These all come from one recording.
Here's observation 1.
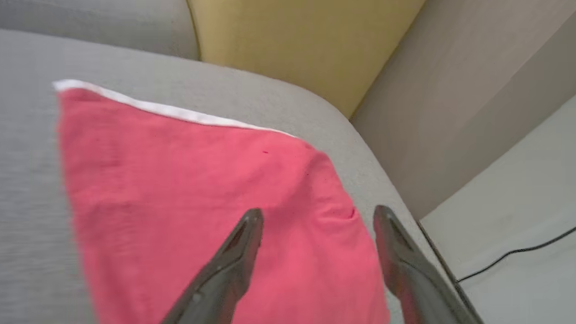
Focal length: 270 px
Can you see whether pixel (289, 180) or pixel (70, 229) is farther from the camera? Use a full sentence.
Between pixel (70, 229) and pixel (289, 180), the one that lies farther from the camera is pixel (289, 180).
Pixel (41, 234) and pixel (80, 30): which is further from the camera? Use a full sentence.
For pixel (41, 234) versus pixel (80, 30), the deeper object is pixel (80, 30).
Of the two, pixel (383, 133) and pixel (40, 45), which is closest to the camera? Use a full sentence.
Comparing pixel (383, 133) and pixel (40, 45), the smaller distance from the camera belongs to pixel (40, 45).
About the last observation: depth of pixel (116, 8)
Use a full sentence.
The distance from the camera to pixel (116, 8) comes out to 419 mm.
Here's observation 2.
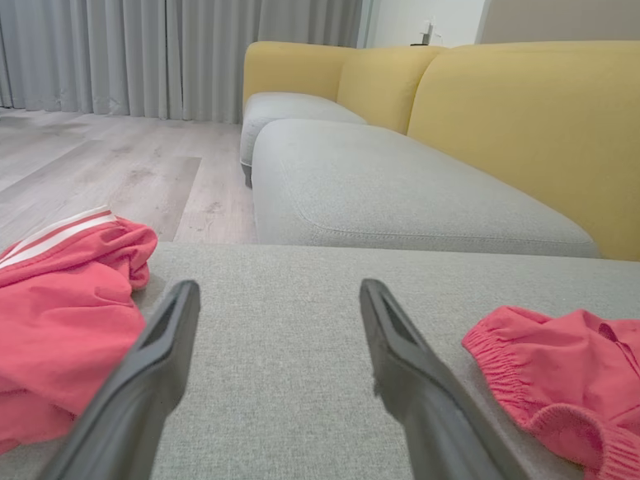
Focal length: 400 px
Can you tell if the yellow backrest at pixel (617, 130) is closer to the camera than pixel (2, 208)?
yep
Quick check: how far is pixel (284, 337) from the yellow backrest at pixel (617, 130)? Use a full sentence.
The real-world distance between pixel (284, 337) and the yellow backrest at pixel (617, 130) is approximately 818 mm.
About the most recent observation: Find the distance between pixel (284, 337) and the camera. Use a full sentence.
From where the picture was taken, pixel (284, 337) is about 290 mm away.
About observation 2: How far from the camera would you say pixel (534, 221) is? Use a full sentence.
The camera sees pixel (534, 221) at a depth of 759 mm.
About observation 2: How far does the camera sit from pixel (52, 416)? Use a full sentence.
Relative to the camera, pixel (52, 416) sits at a depth of 170 mm.
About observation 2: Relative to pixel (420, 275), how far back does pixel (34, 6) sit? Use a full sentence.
Relative to pixel (420, 275), pixel (34, 6) is further back by 2588 mm.
